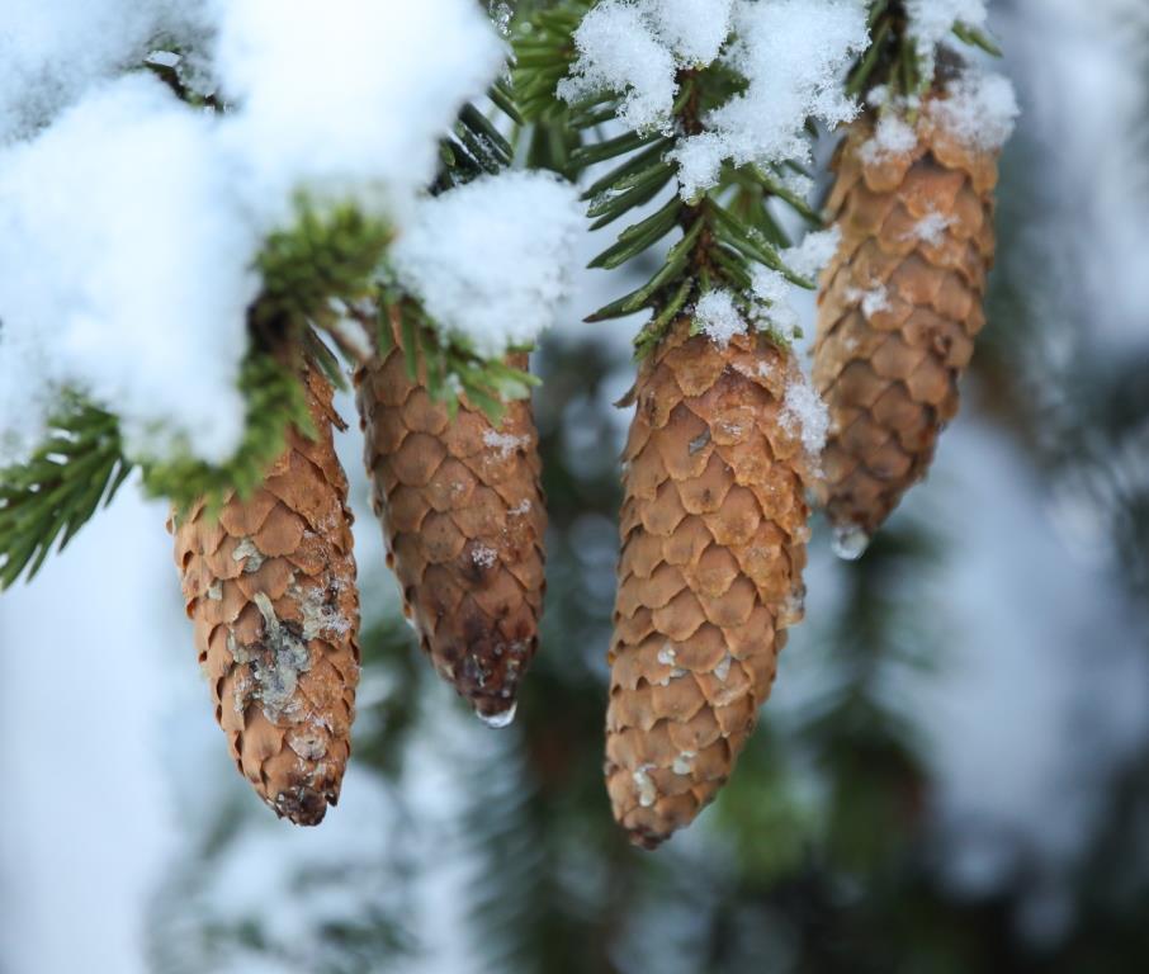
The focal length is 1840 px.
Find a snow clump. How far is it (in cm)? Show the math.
Pixel: (492, 256)
Endpoints: (426, 310), (576, 190)
Size in the image = √((576 - 426)² + (310 - 190)²) = 192 px
True size ≈ 3.8 cm
Distance from the camera = focal length · true size / size in the image = 1840 · 3.8 / 192 = 36.4 cm
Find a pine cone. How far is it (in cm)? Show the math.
Pixel: (701, 572)
Endpoints: (663, 838), (736, 336)
Size in the image = √((736 - 663)² + (838 - 336)²) = 507 px
True size ≈ 11.5 cm
Distance from the camera = focal length · true size / size in the image = 1840 · 11.5 / 507 = 41.7 cm
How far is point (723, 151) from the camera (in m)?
0.417
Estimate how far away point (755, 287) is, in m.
0.425
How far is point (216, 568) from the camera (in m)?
0.400
